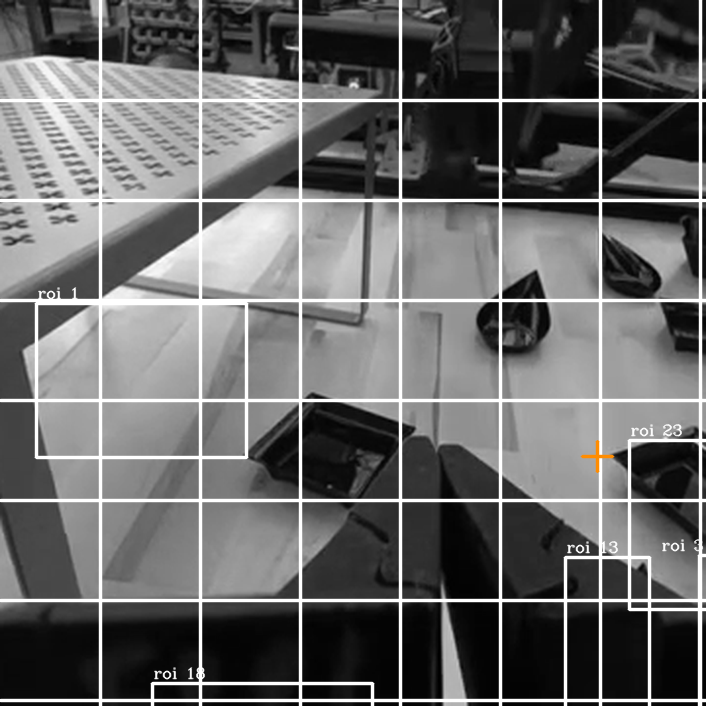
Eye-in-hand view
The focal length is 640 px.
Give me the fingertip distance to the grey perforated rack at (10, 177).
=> The grey perforated rack at (10, 177) sits 6.7 in from the gripper's fingertips.
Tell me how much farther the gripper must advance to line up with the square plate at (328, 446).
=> In the gripper's forward direction, the gap from the tips to the square plate at (328, 446) measures 7.7 in.
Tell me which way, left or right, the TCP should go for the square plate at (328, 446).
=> Relative to the end effector, the square plate at (328, 446) falls on the left.
